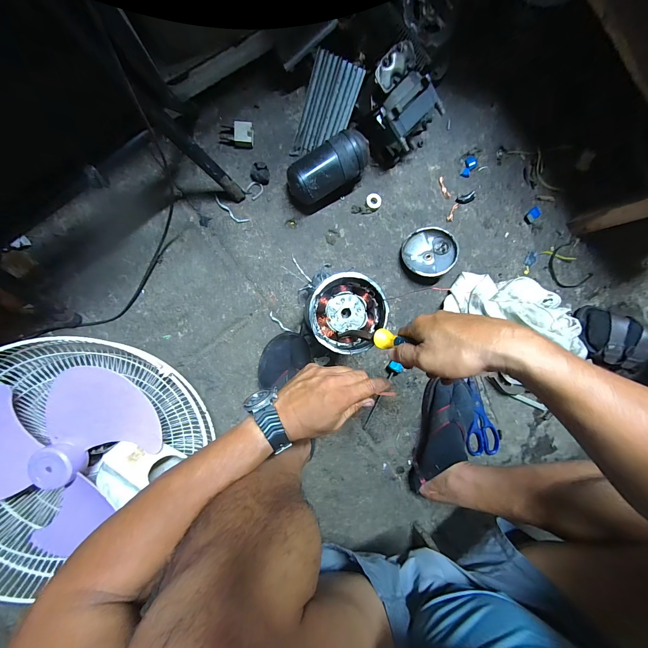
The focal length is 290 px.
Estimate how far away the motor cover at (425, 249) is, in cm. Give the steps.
Opposite edges: (399, 252), (459, 252)
Real size ≈ 12.2 cm
Apparent size = 459 - 399 = 60 px
Distance from the camera = focal length · real size / apparent size = 290 · 12.2 / 60 = 59.0 cm
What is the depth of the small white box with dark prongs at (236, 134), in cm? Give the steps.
Opposite edges: (219, 134), (254, 134)
Real size ≈ 7.0 cm
Apparent size = 254 - 219 = 35 px
Distance from the camera = focal length · real size / apparent size = 290 · 7.0 / 35 = 58.0 cm
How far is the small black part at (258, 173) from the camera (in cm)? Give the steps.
Opposite edges: (261, 161), (261, 185)
Real size ≈ 4.7 cm
Apparent size = 185 - 161 = 24 px
Distance from the camera = focal length · real size / apparent size = 290 · 4.7 / 24 = 56.8 cm
